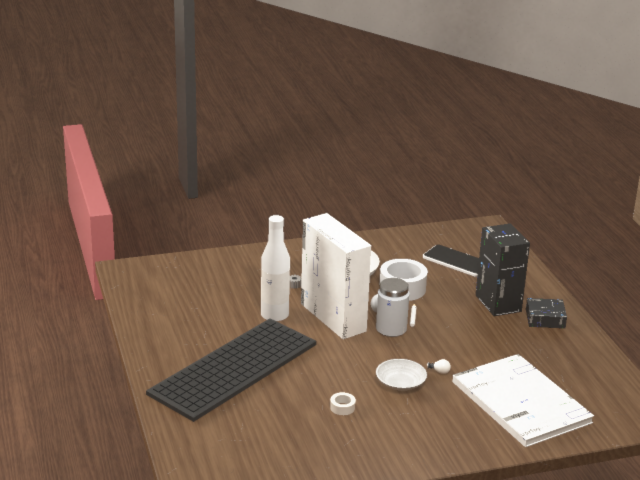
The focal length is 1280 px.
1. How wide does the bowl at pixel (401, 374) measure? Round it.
0.1 meters
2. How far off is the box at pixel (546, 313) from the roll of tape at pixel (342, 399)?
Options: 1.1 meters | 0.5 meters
0.5 meters
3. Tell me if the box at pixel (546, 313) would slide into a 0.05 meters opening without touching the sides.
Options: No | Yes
No
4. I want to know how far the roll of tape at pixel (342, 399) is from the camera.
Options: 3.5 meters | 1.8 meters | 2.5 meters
2.5 meters
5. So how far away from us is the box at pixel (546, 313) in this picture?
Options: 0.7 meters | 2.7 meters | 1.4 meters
2.7 meters
